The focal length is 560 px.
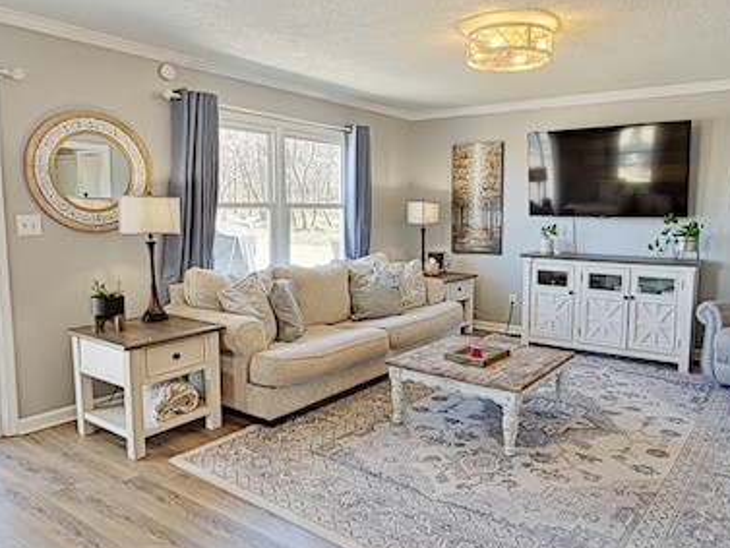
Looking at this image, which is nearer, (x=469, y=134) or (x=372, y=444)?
(x=372, y=444)

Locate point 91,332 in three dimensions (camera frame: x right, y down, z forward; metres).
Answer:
(-1.55, 0.33, 3.43)

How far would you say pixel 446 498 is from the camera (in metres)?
2.63

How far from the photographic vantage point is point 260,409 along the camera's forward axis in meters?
3.54

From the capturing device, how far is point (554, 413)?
3576mm

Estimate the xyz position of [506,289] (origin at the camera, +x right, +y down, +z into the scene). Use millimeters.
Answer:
(1537, 163, 5938)

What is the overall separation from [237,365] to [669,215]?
149 inches

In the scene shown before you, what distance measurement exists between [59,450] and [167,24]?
8.20 ft

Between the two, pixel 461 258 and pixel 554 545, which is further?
pixel 461 258

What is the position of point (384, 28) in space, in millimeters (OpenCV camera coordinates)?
(128, -1461, 3313)

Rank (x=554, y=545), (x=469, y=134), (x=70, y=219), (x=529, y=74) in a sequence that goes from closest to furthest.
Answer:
(x=554, y=545) → (x=70, y=219) → (x=529, y=74) → (x=469, y=134)

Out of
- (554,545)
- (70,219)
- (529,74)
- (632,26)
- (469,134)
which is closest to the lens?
(554,545)

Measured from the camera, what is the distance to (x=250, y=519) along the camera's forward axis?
2.54 meters

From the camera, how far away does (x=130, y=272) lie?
4.02 metres

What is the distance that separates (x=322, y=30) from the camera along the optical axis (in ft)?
11.1

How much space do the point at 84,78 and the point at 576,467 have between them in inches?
146

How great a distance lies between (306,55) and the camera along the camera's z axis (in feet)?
13.0

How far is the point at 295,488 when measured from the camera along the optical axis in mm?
2774

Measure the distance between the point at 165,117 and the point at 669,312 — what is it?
4200 mm

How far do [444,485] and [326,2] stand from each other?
2521 mm

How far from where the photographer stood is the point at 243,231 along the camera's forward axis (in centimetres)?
487

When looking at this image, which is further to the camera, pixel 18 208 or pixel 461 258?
pixel 461 258

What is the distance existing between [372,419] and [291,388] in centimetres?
55
